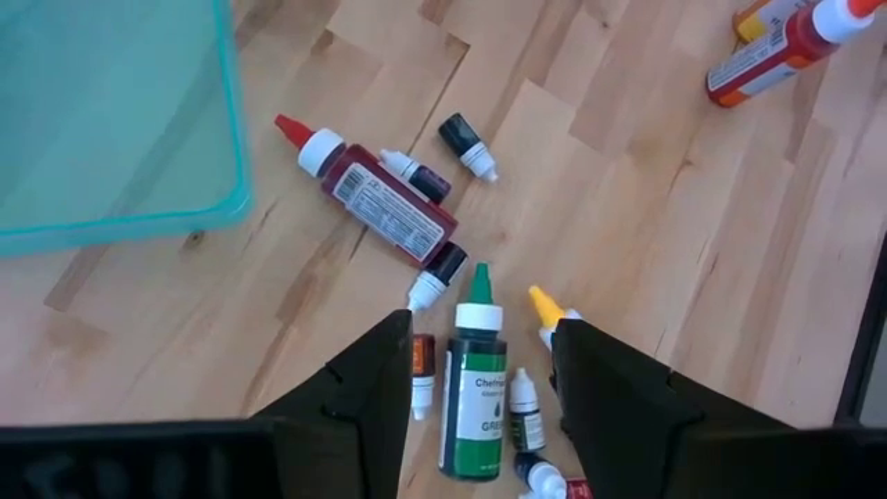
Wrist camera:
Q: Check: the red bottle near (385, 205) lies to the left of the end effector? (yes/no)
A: yes
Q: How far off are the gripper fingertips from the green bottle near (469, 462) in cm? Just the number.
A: 16.0
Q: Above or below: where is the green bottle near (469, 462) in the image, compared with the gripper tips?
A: below
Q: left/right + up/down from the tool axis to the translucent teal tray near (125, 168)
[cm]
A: left 19.6; up 1.4
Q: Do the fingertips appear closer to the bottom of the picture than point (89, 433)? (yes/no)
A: no
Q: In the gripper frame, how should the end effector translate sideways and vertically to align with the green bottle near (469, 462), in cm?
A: right 0.1; down 13.1
